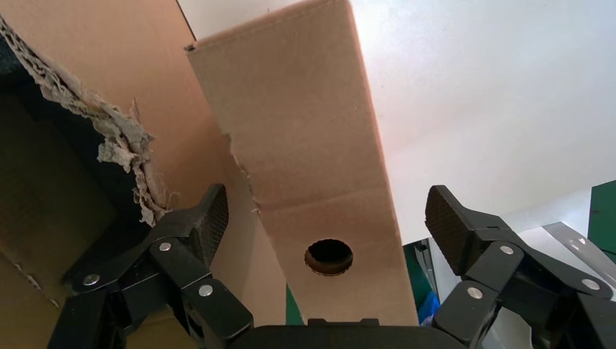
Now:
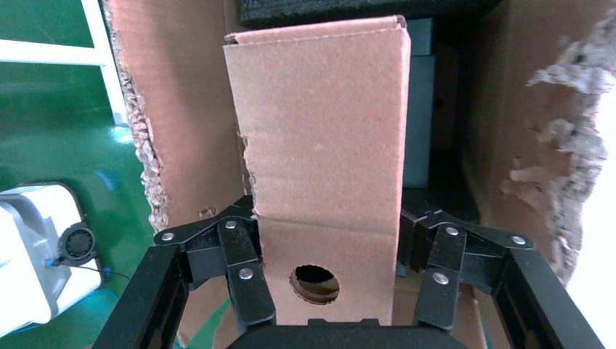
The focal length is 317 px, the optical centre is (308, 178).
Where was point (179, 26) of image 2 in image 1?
out of view
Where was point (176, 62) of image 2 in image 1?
out of view
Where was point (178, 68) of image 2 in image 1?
out of view
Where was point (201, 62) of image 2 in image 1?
out of view
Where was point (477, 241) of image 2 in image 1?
on the gripper
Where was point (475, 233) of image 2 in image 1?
on the gripper
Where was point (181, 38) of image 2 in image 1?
out of view
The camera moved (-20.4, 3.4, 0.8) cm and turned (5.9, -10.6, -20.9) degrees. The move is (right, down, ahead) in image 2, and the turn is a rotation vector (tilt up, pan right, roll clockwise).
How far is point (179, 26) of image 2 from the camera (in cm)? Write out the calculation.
In image 1: out of view, so can't triangulate
Depth by eye ~ 27.0 cm
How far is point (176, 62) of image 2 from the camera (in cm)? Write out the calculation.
In image 1: out of view, so can't triangulate
Depth by eye ~ 27.0 cm
